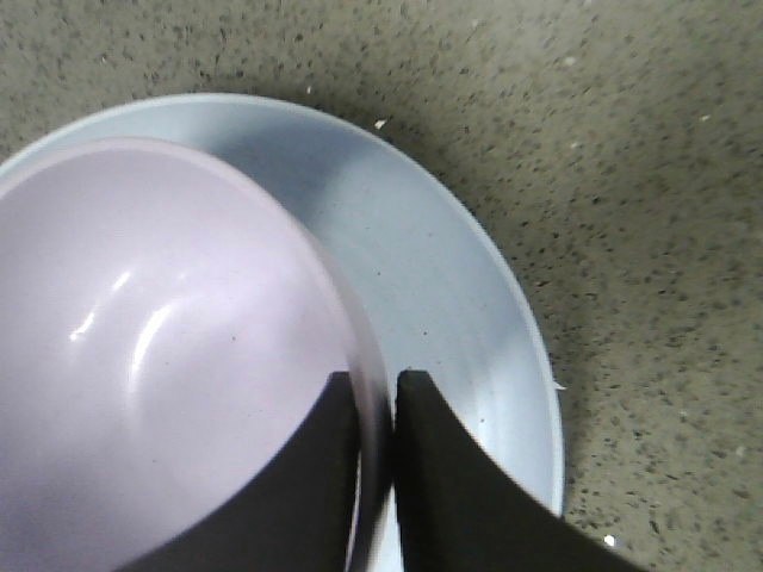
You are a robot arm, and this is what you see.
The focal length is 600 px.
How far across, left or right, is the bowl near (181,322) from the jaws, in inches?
2.3 in to the left

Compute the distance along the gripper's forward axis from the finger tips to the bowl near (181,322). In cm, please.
5.6 cm

